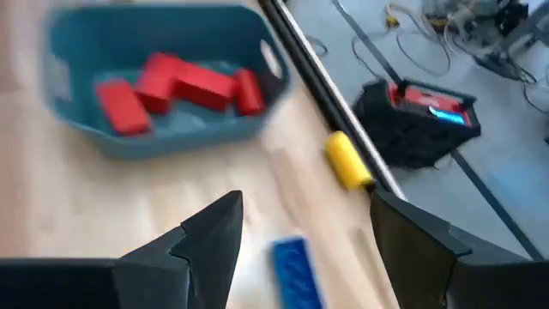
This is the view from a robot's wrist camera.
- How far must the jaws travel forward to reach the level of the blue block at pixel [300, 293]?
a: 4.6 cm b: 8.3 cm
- b
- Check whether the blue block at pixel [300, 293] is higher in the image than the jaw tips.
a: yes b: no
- b
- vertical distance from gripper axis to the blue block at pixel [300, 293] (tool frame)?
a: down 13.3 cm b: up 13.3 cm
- a
